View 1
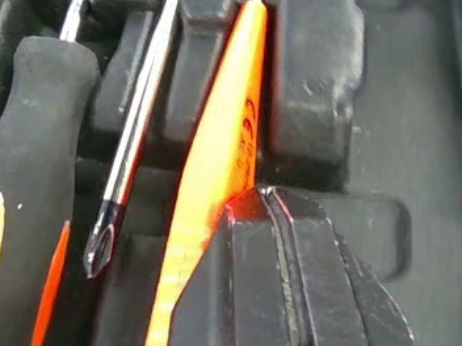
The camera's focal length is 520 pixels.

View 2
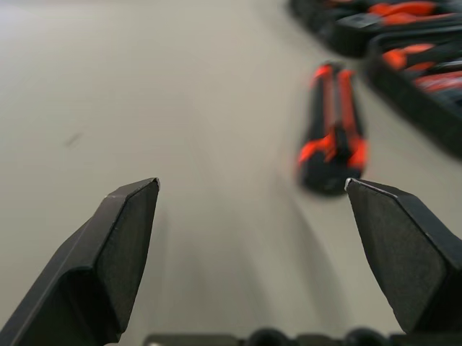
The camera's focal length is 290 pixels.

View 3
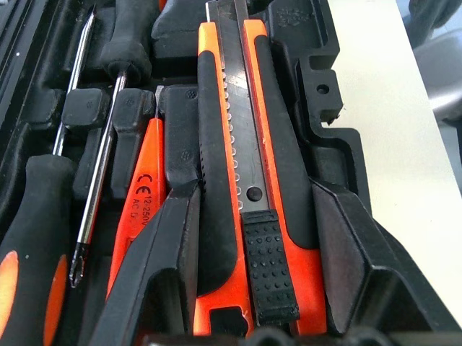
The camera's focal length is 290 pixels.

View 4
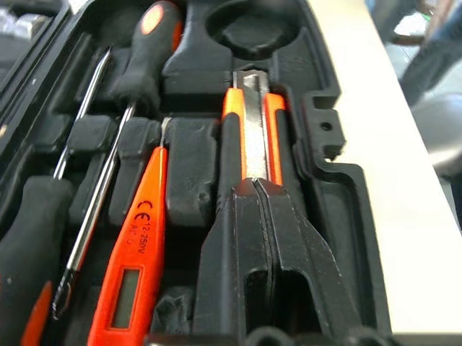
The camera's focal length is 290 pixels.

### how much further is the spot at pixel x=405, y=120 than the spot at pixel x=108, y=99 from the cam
The difference in camera distance, the spot at pixel x=405, y=120 minus the spot at pixel x=108, y=99, is 23mm.

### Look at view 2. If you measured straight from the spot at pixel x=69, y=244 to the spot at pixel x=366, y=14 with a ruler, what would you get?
The distance of the spot at pixel x=69, y=244 from the spot at pixel x=366, y=14 is about 327mm.

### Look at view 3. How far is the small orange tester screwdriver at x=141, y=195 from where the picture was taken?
In camera coordinates, the small orange tester screwdriver at x=141, y=195 has a depth of 104mm.

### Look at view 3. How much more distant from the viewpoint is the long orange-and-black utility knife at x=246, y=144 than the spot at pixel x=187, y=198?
The difference in camera distance, the long orange-and-black utility knife at x=246, y=144 minus the spot at pixel x=187, y=198, is 22mm.

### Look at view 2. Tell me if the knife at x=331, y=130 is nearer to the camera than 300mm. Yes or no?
Yes.

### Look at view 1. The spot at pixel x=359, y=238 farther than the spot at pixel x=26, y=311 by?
The additional distance from the camera to the spot at pixel x=359, y=238, beyond the spot at pixel x=26, y=311, is 25mm.

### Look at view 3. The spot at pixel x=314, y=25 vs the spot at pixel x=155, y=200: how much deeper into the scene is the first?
From the viewpoint, the spot at pixel x=314, y=25 is farther than the spot at pixel x=155, y=200 by approximately 26mm.

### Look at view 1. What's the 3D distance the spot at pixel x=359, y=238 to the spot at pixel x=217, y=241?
The vector from the spot at pixel x=359, y=238 to the spot at pixel x=217, y=241 has a length of 33mm.

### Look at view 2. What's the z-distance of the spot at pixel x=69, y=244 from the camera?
The depth of the spot at pixel x=69, y=244 is 63mm.

